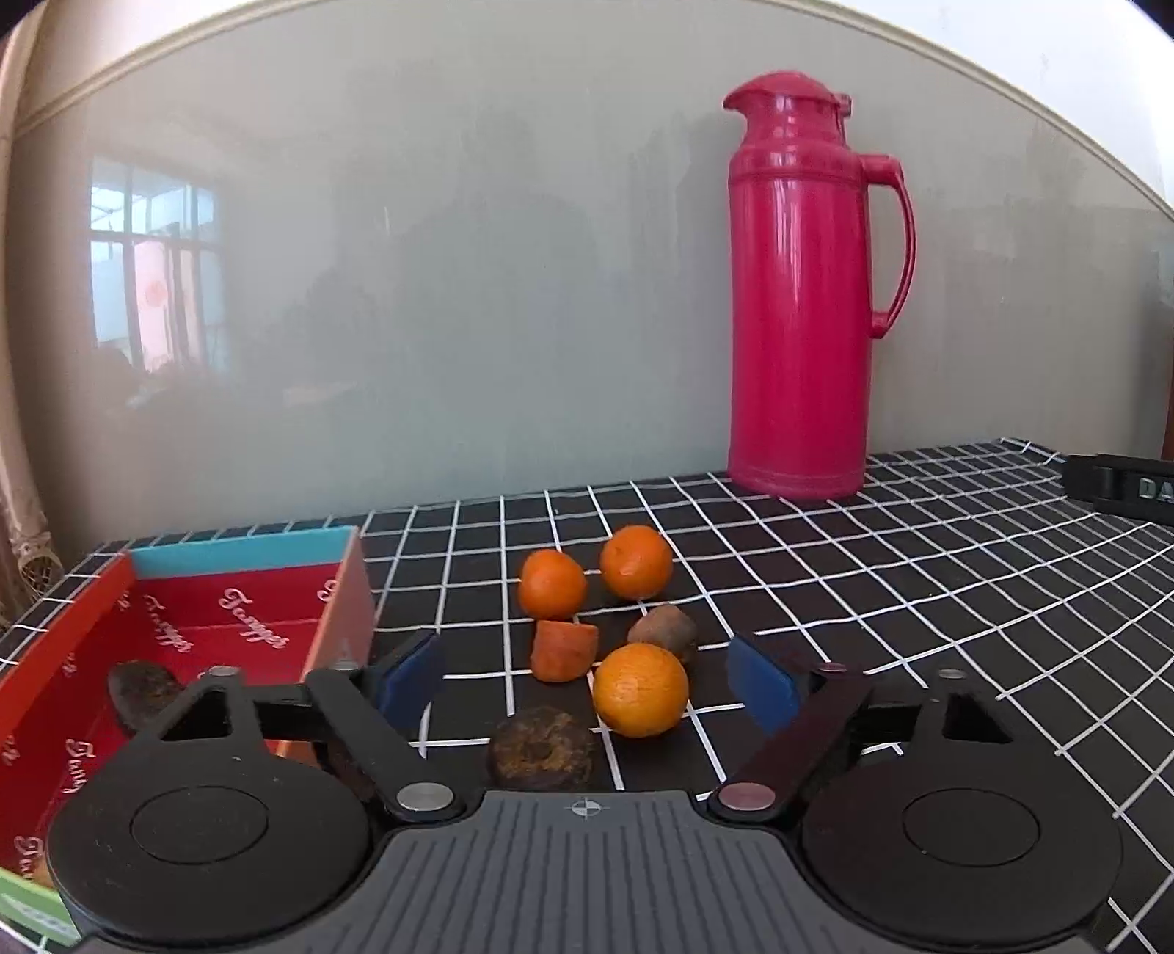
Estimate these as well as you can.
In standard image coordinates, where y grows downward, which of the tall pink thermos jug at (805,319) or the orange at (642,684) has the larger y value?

the orange

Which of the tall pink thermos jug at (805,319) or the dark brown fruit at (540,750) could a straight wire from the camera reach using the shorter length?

the dark brown fruit

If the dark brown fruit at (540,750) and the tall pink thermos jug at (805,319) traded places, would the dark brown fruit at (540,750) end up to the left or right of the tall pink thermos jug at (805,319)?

right

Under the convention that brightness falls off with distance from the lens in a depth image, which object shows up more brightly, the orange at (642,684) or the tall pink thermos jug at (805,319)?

the orange

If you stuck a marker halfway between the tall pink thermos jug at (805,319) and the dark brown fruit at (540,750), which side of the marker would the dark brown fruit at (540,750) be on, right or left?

left

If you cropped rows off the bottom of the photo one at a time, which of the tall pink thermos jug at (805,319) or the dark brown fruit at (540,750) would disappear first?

the dark brown fruit

